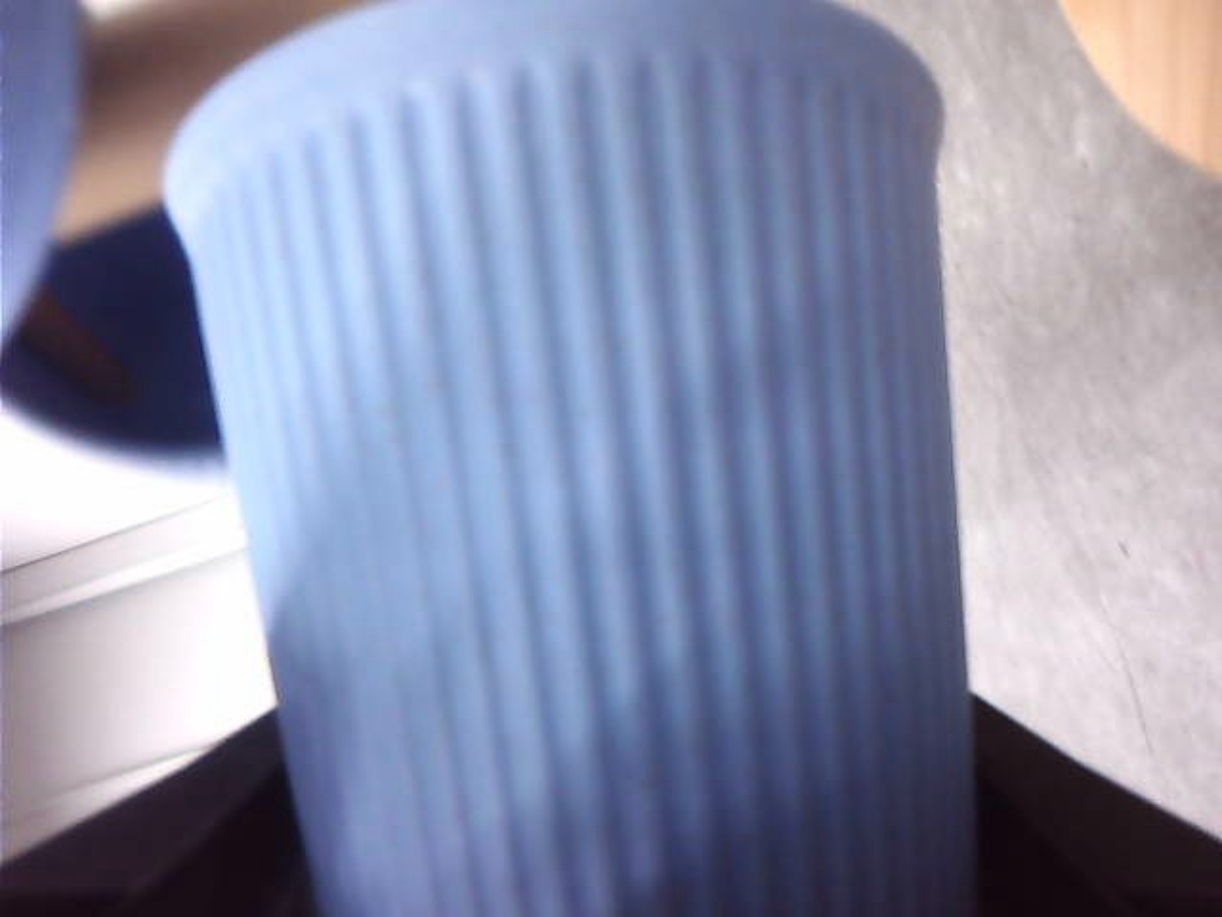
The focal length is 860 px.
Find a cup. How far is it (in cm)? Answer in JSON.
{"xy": [569, 295], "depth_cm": 6.0}
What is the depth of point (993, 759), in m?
0.09
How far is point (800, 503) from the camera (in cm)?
6.5
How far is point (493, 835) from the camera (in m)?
0.07
